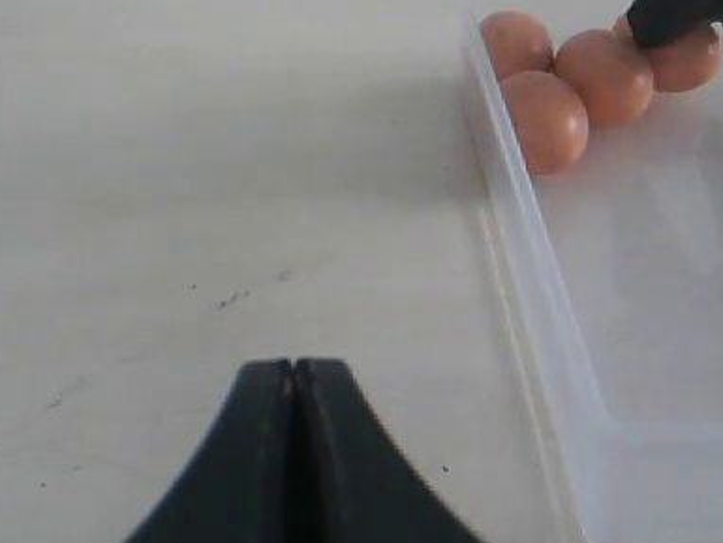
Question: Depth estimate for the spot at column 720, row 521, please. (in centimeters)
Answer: 28.6 centimeters.

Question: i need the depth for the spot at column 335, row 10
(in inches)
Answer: 22.8 inches.

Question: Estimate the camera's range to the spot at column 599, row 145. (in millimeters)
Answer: 453 millimeters.

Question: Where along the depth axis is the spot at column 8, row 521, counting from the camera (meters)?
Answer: 0.296 meters.

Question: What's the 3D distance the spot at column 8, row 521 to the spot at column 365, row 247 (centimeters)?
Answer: 17.7 centimeters.

